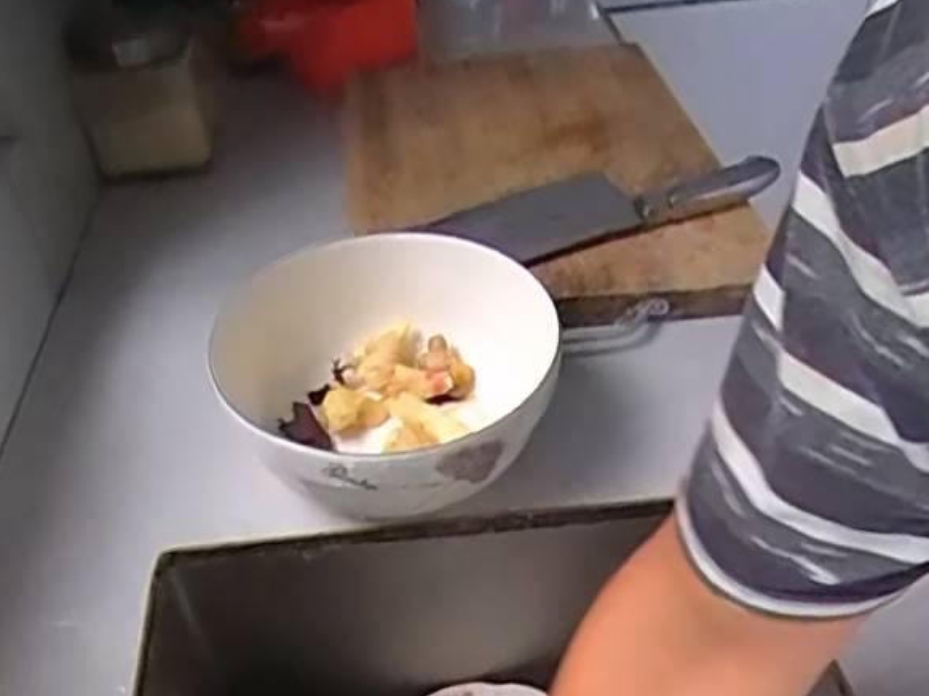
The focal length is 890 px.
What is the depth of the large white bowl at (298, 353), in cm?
54.8
